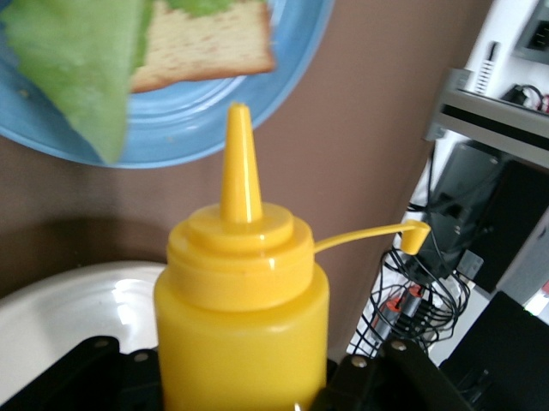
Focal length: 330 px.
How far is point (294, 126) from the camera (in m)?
0.263
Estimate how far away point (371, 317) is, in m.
0.633
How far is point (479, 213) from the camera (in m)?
0.519
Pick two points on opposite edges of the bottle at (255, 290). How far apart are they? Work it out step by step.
True size ~ 5.2 cm
Edge pixels: (169, 234), (327, 338)
Size in the image = sqrt((327 - 169)**2 + (338 - 234)**2) = 189 px
